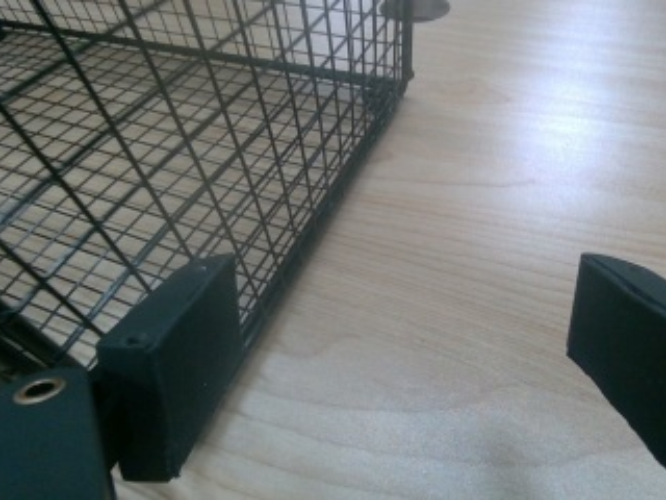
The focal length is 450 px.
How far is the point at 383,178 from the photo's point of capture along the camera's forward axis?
20.4 centimetres

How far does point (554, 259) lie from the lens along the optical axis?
16.4cm

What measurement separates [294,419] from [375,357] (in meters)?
0.032

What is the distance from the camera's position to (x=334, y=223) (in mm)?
190

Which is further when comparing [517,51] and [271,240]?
[517,51]

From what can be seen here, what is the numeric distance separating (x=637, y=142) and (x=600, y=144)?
0.017 m

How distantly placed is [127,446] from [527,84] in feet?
0.823

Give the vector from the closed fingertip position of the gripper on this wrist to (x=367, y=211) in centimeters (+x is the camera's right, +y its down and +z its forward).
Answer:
(-0.3, -2.3, 8.0)

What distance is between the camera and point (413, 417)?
13.4 cm

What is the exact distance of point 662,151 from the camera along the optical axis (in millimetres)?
195

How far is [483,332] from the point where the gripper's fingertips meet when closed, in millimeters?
55

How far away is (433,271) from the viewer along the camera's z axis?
0.168 meters

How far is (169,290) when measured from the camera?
77mm

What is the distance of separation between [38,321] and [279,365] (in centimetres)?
9.4

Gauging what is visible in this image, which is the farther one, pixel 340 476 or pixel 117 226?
pixel 117 226

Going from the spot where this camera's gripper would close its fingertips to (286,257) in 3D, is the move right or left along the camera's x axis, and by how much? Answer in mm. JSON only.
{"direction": "left", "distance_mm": 34}

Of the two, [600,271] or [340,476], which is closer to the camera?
[600,271]

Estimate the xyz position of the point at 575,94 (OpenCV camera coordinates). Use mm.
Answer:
(129, -82, 230)

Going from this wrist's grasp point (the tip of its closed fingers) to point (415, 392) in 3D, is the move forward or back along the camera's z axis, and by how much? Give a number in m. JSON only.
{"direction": "forward", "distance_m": 0.028}

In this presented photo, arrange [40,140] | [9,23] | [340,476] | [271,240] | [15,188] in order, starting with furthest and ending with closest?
[9,23]
[40,140]
[15,188]
[271,240]
[340,476]

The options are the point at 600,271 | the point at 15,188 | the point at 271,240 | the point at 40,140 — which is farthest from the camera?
the point at 40,140

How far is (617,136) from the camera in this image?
8.04 inches

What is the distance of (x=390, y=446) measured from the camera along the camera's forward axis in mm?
130

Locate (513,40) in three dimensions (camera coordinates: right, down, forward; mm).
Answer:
(113, -131, 273)

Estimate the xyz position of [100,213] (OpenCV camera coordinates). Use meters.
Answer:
(-0.103, -0.016, 0.210)

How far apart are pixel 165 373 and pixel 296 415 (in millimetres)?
84

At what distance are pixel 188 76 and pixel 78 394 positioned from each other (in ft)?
0.848
